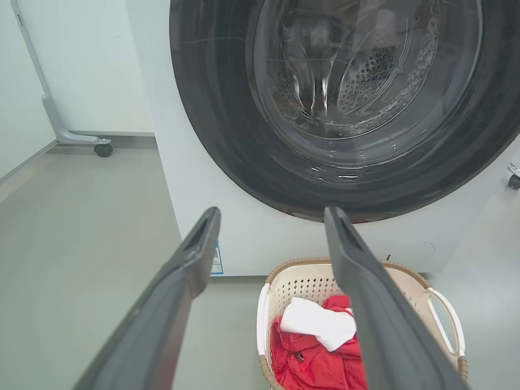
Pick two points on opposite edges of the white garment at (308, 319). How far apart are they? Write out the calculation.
Real span: about 12.6 cm
Edges: (285, 309), (351, 338)
Apparent span = sqrt((351 - 285)^2 + (338 - 309)^2) = 72 px
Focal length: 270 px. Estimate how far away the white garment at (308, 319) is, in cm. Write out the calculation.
Distance = focal length * real span / apparent span = 270 * 12.6 / 72 = 47.2 cm
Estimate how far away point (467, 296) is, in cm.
64.3
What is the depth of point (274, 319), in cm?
49.6
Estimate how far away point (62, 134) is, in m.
1.018
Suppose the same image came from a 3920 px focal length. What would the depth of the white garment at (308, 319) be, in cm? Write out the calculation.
Distance = focal length * real span / apparent span = 3920 * 12.6 / 72 = 686.0 cm
